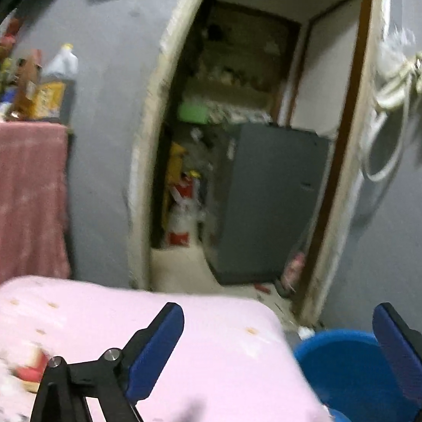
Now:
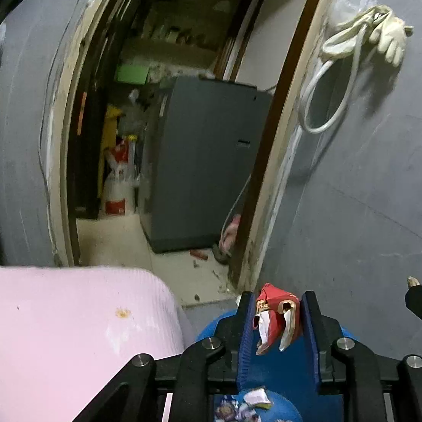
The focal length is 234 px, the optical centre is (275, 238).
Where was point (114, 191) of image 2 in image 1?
[178, 224]
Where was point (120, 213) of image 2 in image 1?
[183, 244]
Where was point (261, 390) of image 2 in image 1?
[325, 407]
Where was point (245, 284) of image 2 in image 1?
[307, 317]
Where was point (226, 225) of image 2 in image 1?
[288, 262]
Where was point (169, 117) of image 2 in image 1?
[237, 160]
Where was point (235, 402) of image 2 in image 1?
hidden
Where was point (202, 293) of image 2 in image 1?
hidden
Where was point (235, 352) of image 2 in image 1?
moved
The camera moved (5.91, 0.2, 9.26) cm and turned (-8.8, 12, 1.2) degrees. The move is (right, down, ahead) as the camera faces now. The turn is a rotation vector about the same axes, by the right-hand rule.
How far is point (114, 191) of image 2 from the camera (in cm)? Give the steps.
Same point in image 1: (178, 224)
Lens distortion: too large to triangulate
Depth by eye ≈ 119.2 cm
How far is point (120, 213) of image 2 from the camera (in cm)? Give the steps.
Same point in image 1: (183, 244)
Lens distortion: too large to triangulate
Depth by eye ≈ 127.3 cm
